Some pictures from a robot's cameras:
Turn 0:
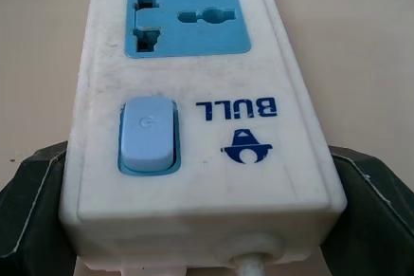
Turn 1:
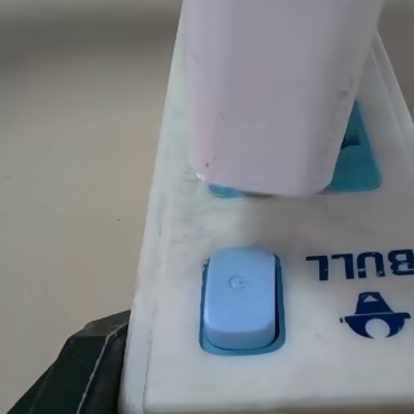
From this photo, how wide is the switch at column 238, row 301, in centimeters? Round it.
1 cm
